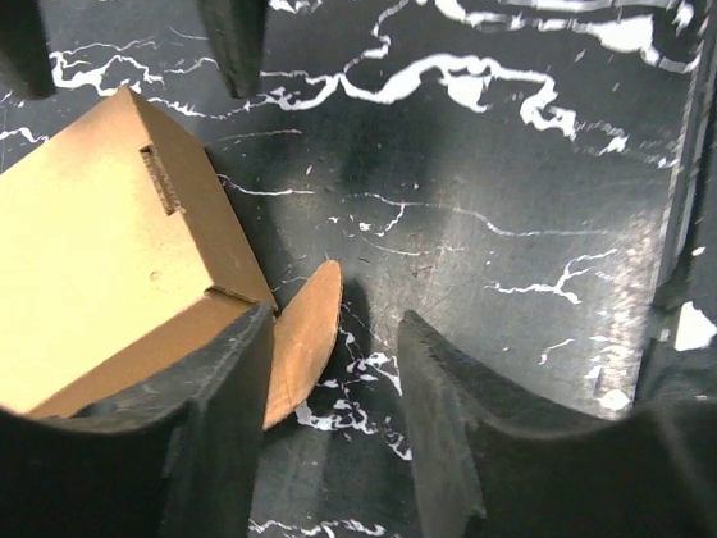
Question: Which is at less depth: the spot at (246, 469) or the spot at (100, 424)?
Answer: the spot at (100, 424)

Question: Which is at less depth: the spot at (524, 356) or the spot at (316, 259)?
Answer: the spot at (524, 356)

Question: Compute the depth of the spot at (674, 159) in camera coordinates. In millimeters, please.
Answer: 178 millimetres

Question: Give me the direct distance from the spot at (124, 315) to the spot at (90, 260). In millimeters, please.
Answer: 26 millimetres

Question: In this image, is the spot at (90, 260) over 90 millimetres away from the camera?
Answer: yes

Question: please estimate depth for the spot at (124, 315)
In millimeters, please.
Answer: 157 millimetres

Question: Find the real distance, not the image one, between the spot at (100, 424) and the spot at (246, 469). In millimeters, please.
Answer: 59 millimetres

